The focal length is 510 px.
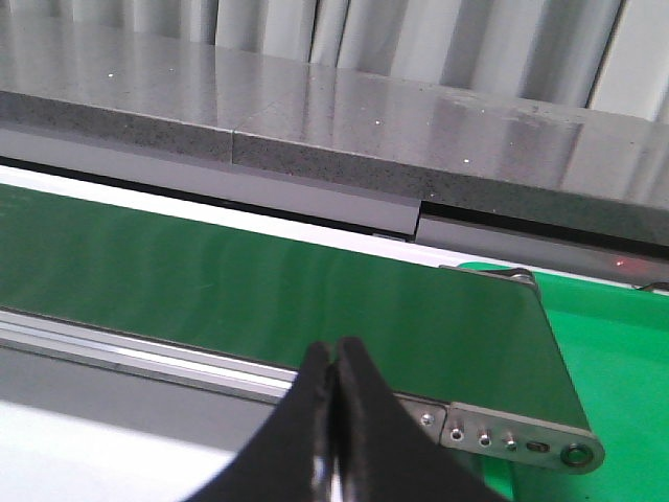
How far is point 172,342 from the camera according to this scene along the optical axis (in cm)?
28.2

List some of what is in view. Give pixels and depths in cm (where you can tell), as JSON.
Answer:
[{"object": "grey speckled counter", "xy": [345, 119]}, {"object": "metal end bracket", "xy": [512, 437], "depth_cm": 26.5}]

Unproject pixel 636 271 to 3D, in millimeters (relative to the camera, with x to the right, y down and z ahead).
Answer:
(334, 36, 568)

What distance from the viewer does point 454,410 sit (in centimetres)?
26.5

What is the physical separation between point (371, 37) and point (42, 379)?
946 millimetres

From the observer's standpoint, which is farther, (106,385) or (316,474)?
(106,385)

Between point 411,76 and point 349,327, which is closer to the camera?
point 349,327

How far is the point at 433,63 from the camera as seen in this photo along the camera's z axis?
1054 mm

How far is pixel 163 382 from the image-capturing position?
0.302 meters

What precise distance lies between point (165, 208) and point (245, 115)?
0.489 feet

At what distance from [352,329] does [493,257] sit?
0.325 m

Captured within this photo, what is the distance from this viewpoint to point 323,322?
1.041 feet

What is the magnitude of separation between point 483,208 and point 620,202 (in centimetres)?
13.4

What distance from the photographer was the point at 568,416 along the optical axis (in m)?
0.271

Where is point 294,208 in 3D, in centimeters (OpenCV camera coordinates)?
(-4.3, -3.5, 59.9)

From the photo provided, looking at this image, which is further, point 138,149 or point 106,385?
point 138,149

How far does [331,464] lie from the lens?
3.00 inches

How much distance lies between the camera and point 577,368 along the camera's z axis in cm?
42.1
